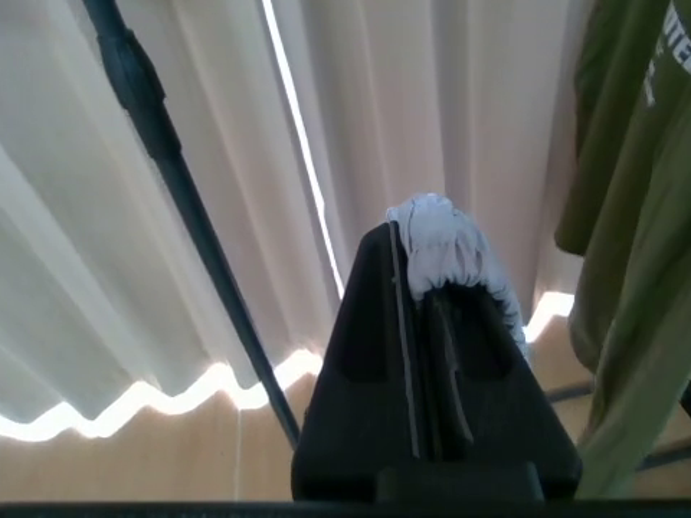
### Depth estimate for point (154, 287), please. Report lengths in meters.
approximately 0.753 meters

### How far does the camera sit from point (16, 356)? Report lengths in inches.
approximately 33.2 inches

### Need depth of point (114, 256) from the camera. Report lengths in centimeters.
approximately 71.0 centimeters

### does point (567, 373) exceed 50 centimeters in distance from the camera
yes

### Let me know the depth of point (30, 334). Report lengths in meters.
approximately 0.816 meters

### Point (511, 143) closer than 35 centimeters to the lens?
no

